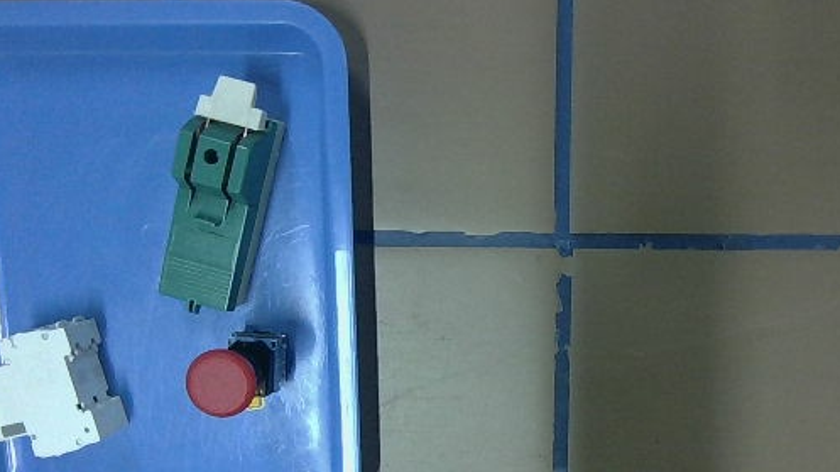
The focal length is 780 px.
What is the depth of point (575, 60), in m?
0.485
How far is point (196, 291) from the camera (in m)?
0.474
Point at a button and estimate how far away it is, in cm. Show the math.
Pixel: (223, 386)
Endpoints: (186, 383), (256, 383)
Apparent size = 256 - 186 = 70 px
Real size ≈ 3.8 cm
Distance from the camera = focal length · real size / apparent size = 780 · 3.8 / 70 = 42.3 cm
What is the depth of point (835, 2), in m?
0.481
